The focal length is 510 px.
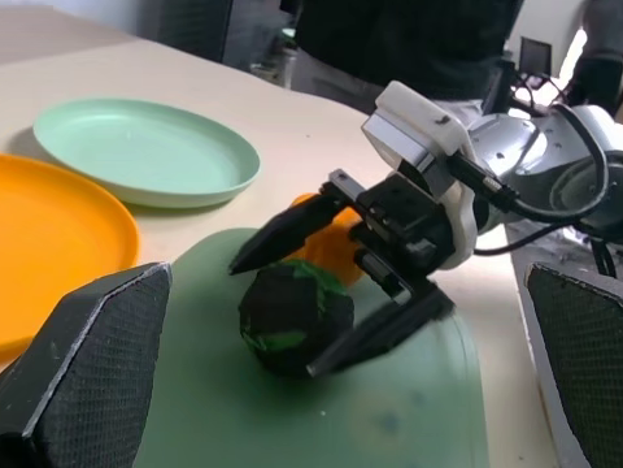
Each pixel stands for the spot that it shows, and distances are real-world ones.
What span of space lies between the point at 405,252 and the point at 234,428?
0.400ft

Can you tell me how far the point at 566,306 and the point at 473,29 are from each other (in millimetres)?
941

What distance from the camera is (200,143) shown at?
0.512 m

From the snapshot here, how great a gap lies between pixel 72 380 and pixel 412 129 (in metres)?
0.201

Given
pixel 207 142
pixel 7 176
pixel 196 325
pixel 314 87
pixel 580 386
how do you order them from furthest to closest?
pixel 314 87 > pixel 207 142 > pixel 7 176 > pixel 196 325 > pixel 580 386

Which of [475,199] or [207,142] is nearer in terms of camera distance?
[475,199]

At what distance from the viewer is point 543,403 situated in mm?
326

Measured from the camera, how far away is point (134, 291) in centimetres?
8.2

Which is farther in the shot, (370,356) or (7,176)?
(7,176)

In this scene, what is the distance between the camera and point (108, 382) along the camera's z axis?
0.072 metres

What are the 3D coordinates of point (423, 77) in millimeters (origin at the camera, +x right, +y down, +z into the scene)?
(204, -285, 935)

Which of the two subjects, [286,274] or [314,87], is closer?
[286,274]

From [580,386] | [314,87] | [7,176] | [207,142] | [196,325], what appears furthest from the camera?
[314,87]

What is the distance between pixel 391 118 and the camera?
24.2cm

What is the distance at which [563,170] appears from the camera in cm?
30.8

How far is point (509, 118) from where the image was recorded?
322 mm

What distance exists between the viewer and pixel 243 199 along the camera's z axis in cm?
45.1

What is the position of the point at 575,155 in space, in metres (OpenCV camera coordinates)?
(0.158, -0.047, 0.307)

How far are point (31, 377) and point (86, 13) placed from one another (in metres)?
1.070

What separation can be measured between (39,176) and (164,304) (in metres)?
0.315

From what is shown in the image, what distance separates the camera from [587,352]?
82 millimetres

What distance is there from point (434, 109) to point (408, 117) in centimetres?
1.2

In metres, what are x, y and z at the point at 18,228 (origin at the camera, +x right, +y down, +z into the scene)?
(-0.185, -0.004, 0.319)
